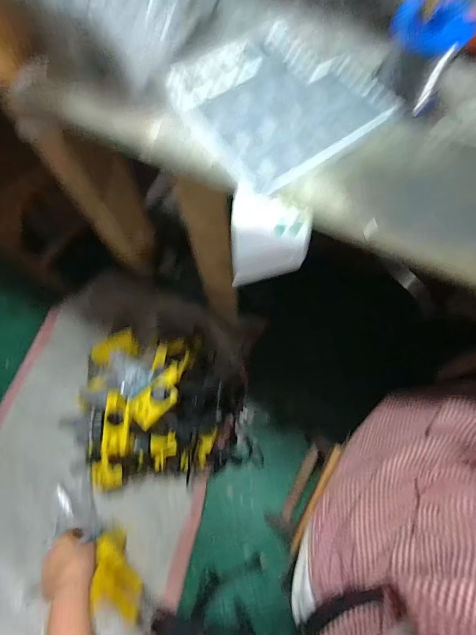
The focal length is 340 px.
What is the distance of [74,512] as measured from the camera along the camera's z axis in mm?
822

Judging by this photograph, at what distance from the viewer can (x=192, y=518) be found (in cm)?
91.8

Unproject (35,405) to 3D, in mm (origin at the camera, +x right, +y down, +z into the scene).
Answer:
(-596, 259, 999)

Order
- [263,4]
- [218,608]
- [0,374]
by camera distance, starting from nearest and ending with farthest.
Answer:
[263,4], [218,608], [0,374]

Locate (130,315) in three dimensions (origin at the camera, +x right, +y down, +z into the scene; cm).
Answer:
(-34.8, -0.8, 109.5)

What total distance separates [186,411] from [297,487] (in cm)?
33.8

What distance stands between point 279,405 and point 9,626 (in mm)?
879

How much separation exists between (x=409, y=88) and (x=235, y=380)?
2.703ft

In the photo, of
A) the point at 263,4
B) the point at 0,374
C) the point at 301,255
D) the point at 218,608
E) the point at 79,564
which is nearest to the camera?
the point at 301,255

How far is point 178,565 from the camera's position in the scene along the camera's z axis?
34.69 inches

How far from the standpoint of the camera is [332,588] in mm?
339

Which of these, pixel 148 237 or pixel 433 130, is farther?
pixel 148 237

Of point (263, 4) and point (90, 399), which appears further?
point (90, 399)

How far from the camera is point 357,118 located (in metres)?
0.33

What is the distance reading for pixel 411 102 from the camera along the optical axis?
33.2 centimetres

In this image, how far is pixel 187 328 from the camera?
40.91 inches

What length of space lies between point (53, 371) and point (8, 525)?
41.9 cm

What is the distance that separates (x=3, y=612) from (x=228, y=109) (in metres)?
1.23

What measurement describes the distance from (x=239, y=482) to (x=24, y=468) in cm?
60.9

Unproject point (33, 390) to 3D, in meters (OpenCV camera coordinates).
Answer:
(-0.608, 0.218, 1.007)

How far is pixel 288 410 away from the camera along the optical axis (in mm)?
1003

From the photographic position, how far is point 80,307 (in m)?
1.12

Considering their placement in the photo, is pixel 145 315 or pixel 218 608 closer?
pixel 218 608
